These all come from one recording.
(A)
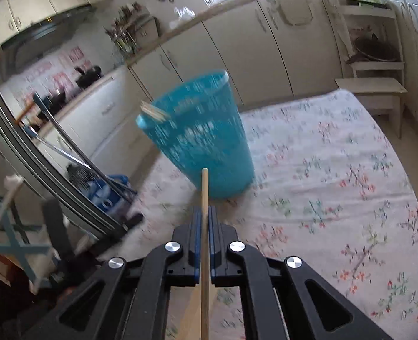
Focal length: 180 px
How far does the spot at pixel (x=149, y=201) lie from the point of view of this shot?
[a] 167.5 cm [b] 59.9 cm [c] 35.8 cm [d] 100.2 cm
[c]
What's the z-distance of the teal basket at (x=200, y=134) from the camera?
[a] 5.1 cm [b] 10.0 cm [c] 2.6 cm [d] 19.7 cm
[d]
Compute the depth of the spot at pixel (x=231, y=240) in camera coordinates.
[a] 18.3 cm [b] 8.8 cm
[b]
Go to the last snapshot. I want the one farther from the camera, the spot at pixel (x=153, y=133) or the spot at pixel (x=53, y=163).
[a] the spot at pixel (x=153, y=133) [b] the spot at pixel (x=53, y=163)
[b]
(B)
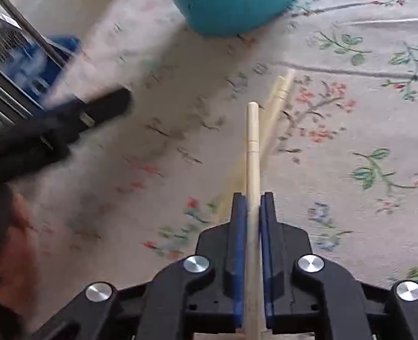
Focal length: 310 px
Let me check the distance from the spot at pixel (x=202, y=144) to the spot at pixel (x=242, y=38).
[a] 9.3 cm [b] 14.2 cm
[a]
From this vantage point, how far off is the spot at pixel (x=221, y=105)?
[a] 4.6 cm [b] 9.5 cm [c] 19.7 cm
[c]
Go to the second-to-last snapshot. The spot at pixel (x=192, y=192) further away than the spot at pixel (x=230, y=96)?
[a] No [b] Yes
[b]
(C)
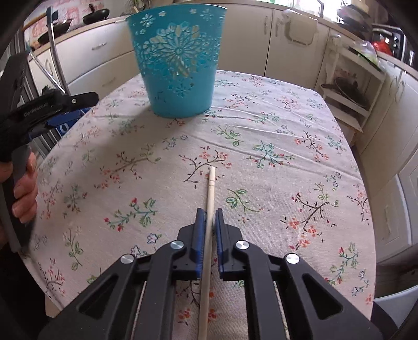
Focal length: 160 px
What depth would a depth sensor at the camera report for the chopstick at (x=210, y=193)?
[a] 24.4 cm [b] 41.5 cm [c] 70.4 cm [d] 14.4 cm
[d]
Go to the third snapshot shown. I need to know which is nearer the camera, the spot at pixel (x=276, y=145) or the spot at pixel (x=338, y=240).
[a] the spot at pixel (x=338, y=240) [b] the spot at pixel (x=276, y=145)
[a]
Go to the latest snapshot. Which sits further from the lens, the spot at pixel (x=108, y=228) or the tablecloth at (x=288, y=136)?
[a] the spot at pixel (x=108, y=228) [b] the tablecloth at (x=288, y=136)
[b]
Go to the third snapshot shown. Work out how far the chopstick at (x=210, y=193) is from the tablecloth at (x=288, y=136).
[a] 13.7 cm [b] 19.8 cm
[a]
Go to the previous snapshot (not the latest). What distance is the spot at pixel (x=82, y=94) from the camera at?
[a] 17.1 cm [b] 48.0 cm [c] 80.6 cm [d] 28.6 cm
[d]
